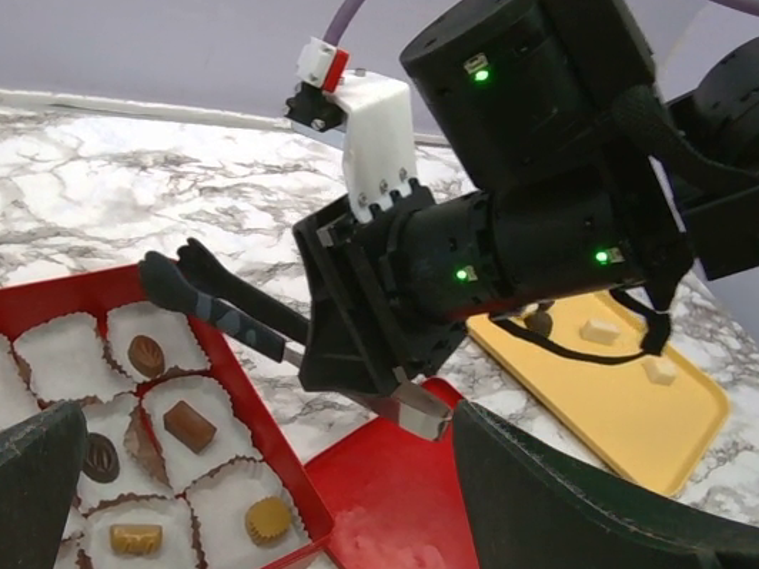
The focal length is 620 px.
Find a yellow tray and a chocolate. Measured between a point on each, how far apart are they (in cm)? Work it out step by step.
Yellow tray: at (645, 422), depth ≈ 61.5 cm
Chocolate: at (187, 425), depth ≈ 44.2 cm
Difference across the image ≈ 42.8 cm
Depth difference = 61.5 - 44.2 = 17.3 cm
Straight-line distance = sqrt(difference across the image^2 + depth difference^2) = sqrt(42.8^2 + 17.3^2) = 46.2 cm
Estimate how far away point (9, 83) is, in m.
0.667
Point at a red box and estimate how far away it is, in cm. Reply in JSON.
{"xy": [3, 311], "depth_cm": 43.7}
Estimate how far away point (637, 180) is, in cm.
22.6
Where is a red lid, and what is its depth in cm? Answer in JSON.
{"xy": [385, 478], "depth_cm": 48.4}
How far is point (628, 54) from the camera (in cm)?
19.7
